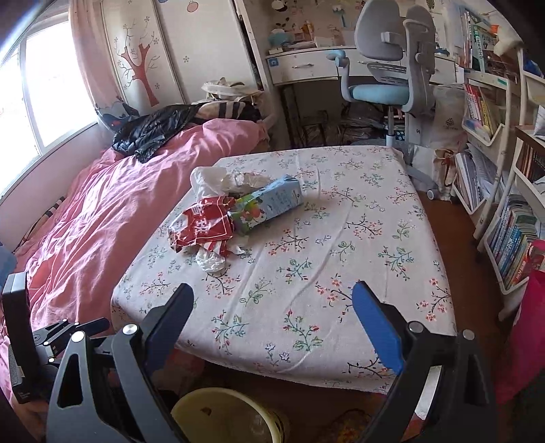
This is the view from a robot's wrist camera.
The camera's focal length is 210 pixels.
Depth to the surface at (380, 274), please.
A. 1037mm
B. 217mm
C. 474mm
B
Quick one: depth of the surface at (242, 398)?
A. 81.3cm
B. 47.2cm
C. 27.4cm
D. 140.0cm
C
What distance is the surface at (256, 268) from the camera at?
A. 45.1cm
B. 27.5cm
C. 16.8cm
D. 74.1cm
B
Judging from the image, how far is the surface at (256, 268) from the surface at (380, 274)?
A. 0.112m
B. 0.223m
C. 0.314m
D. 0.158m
D
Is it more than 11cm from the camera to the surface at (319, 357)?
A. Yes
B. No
A
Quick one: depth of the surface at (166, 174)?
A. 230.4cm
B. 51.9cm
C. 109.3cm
B
